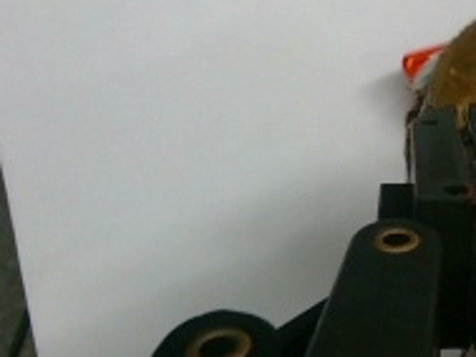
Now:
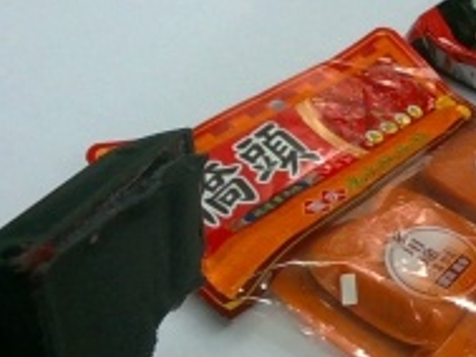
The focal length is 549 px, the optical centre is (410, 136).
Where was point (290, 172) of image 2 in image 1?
out of view
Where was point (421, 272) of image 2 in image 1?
out of view
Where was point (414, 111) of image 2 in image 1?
out of view
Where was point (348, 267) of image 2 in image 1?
out of view
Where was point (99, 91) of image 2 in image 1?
out of view
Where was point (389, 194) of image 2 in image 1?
out of view
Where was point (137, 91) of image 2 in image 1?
out of view
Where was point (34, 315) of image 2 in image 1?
on the gripper
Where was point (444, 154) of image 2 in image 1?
out of view
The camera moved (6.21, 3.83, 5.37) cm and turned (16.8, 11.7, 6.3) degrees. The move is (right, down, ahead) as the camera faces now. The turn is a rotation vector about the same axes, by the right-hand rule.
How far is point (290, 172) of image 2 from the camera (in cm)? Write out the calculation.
Same point in image 1: out of view, so can't triangulate
Depth ≈ 23.8 cm
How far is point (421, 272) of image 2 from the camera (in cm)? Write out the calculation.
Same point in image 1: out of view, so can't triangulate
Depth ≈ 18.8 cm
